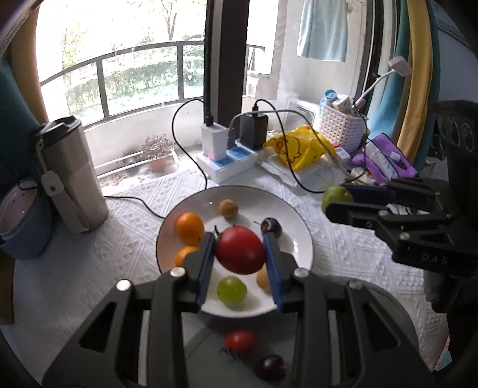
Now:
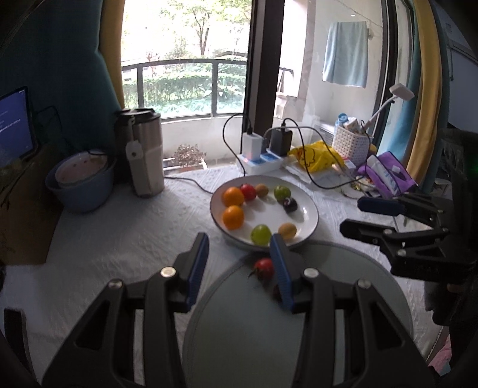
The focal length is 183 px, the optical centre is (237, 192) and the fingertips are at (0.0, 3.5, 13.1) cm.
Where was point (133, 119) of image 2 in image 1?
[42, 142]
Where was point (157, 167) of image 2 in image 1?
[92, 190]
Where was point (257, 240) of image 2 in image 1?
[226, 299]
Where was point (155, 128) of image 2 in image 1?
[76, 144]
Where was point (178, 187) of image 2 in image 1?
[124, 211]
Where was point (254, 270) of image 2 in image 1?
[225, 348]
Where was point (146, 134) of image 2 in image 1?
[66, 155]
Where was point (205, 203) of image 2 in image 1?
[155, 235]
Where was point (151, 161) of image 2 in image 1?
[81, 185]
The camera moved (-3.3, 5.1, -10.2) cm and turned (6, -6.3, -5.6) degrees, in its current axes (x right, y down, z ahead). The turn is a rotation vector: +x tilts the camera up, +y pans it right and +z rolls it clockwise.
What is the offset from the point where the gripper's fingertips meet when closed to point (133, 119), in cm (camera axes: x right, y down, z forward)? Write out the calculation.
Same point in image 1: (42, 142)
Lens distortion: too large to triangulate
Depth by eye ≈ 23.3 cm
Right of the camera ≈ -15.9 cm
Down from the camera ≈ -11.2 cm
From the fingertips = (right, down, depth) − fingertips = (-15.9, -11.2, 23.3) − (0.0, 3.5, 13.1) = (-15.9, -14.7, 10.2) cm
If I closed now, would that point be between the fingertips? no
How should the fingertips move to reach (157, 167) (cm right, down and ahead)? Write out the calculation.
Same point in image 1: (92, 190)
Lens distortion: too large to triangulate
Depth by eye ≈ 31.4 cm
Right of the camera ≈ -14.8 cm
Down from the camera ≈ -4.7 cm
From the fingertips = (right, down, depth) − fingertips = (-14.8, -4.7, 31.4) − (0.0, 3.5, 13.1) = (-14.8, -8.2, 18.3) cm
If I closed now, would that point be between the fingertips? no
